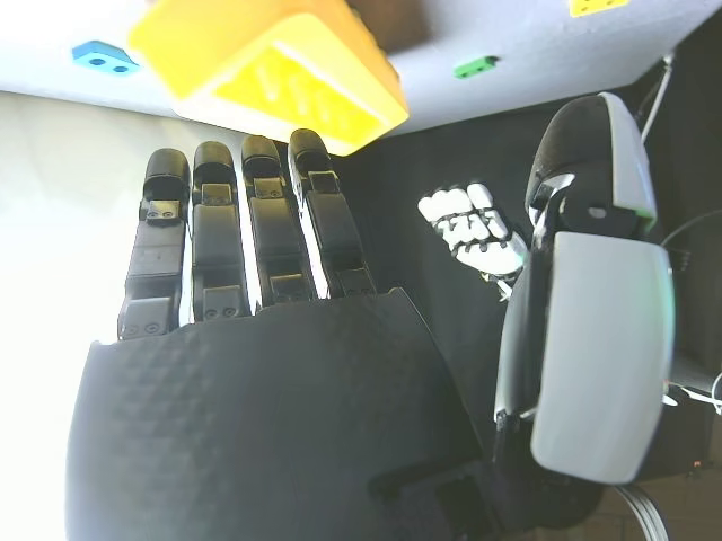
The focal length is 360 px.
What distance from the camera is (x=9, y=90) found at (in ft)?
1.087

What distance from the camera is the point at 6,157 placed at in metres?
0.321
